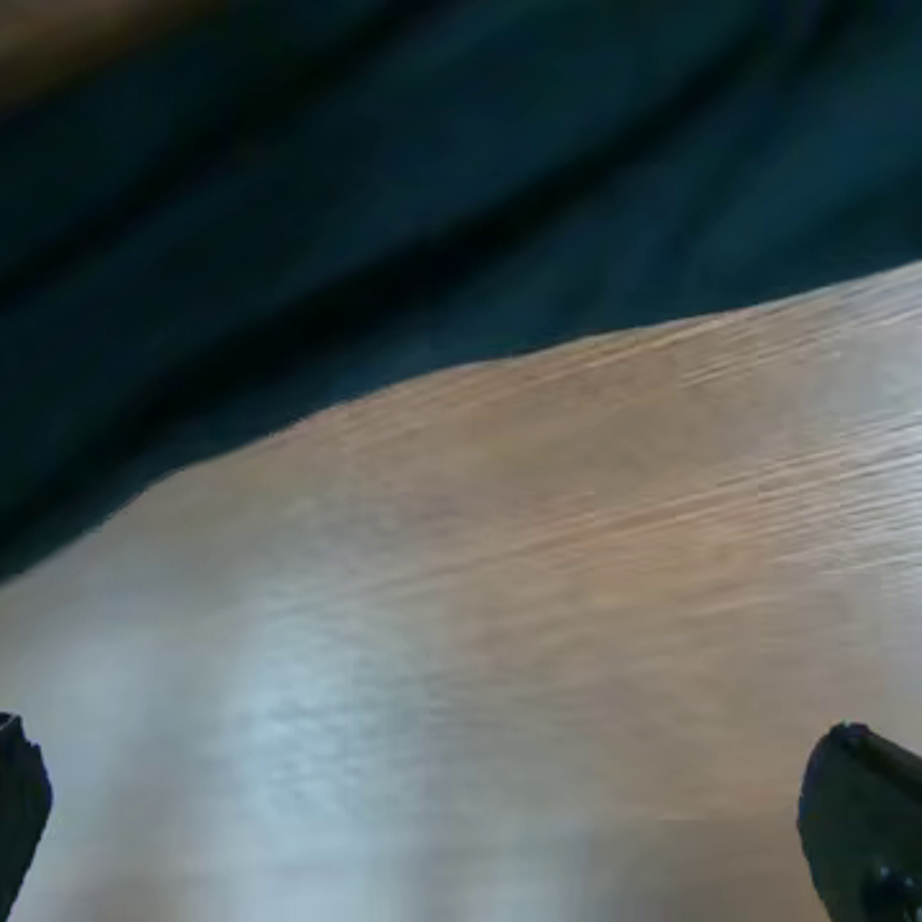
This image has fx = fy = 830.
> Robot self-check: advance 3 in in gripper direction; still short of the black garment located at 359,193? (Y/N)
Y.
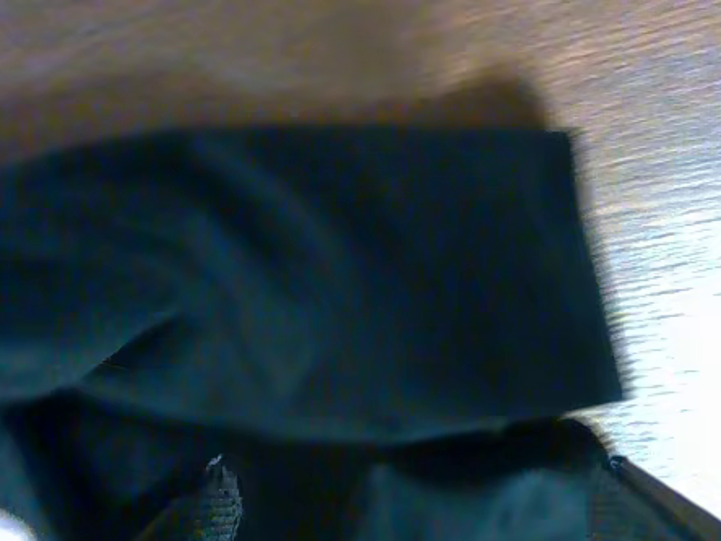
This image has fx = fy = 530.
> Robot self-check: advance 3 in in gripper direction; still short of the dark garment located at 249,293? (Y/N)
N.
